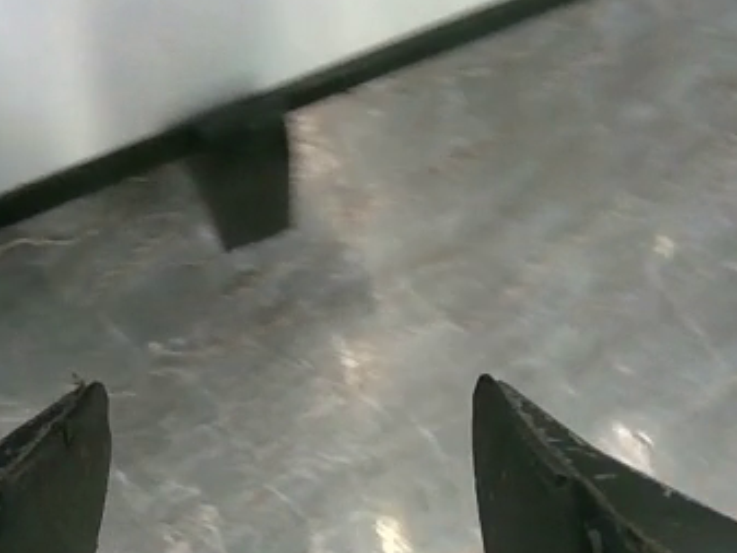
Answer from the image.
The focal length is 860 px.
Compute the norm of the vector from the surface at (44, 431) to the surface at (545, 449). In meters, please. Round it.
0.07 meters
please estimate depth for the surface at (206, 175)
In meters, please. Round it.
0.13 meters
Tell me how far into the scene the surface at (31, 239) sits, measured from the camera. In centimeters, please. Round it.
15 centimeters
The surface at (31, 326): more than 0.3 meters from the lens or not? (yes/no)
no
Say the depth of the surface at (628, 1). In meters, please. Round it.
0.18 meters
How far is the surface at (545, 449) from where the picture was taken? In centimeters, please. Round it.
11 centimeters
